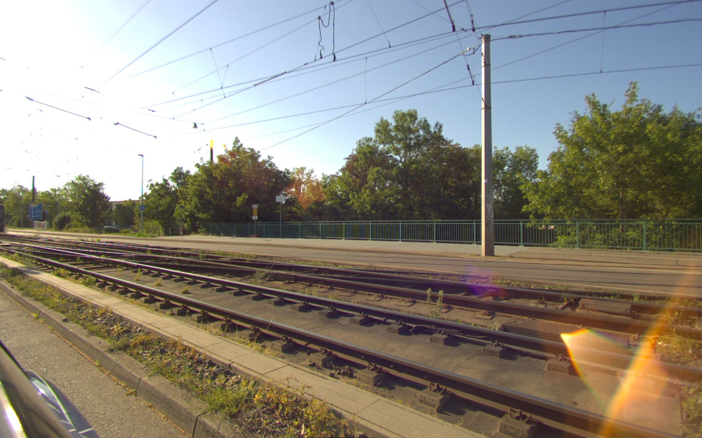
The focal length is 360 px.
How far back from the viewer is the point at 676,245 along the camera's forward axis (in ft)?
57.1

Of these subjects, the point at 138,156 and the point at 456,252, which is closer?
the point at 456,252

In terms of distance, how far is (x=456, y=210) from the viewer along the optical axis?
4122 centimetres

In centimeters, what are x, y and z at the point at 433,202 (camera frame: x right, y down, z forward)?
(981, -170, 4096)

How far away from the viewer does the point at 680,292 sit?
21.6 ft

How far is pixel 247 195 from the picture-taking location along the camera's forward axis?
1371 inches

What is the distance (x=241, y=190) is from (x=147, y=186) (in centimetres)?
3540

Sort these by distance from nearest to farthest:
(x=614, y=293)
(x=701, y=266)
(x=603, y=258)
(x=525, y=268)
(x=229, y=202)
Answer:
(x=614, y=293), (x=525, y=268), (x=701, y=266), (x=603, y=258), (x=229, y=202)

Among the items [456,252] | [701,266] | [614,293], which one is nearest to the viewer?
[614,293]

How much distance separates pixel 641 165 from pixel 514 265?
856 centimetres

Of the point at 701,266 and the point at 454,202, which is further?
the point at 454,202

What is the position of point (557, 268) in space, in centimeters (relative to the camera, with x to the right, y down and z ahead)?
(576, 135, 991)

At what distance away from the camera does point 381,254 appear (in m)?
15.6

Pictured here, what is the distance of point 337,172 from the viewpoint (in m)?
47.9

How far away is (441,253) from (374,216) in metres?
20.1

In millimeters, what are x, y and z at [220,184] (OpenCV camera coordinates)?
(-13400, -3442, 39066)

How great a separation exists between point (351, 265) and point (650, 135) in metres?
15.3

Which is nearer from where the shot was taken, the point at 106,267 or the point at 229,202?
the point at 106,267

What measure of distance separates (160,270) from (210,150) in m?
35.7

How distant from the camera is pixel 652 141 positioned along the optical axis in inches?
620

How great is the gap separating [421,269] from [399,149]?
3243 centimetres

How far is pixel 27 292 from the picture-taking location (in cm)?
692

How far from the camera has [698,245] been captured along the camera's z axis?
14498mm
